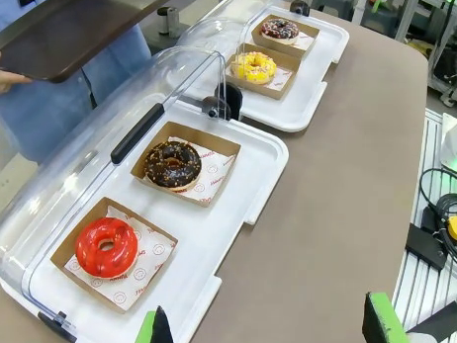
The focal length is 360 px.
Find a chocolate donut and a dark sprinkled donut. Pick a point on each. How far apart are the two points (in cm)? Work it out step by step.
Chocolate donut: at (172, 163), depth ~ 57.4 cm
Dark sprinkled donut: at (278, 28), depth ~ 80.9 cm
Difference in the image plane ~ 42.2 cm
Depth difference = 80.9 - 57.4 = 23.5 cm
Total distance = sqrt(difference in the image plane**2 + depth difference**2) = sqrt(42.2**2 + 23.5**2) = 48.3 cm
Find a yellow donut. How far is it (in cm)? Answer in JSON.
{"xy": [256, 67], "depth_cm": 72.1}
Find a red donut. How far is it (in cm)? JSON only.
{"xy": [107, 245], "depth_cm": 49.2}
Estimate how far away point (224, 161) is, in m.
0.61
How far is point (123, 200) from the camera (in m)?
0.56
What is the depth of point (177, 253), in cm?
51.6
